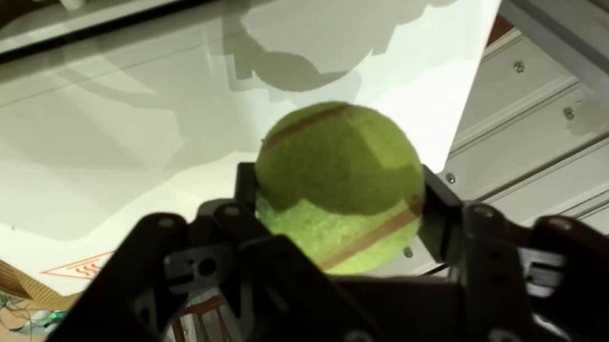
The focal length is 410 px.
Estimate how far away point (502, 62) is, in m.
1.513
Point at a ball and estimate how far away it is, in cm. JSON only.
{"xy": [338, 167], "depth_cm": 12.7}
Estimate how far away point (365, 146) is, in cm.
13.0
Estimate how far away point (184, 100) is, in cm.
21.5
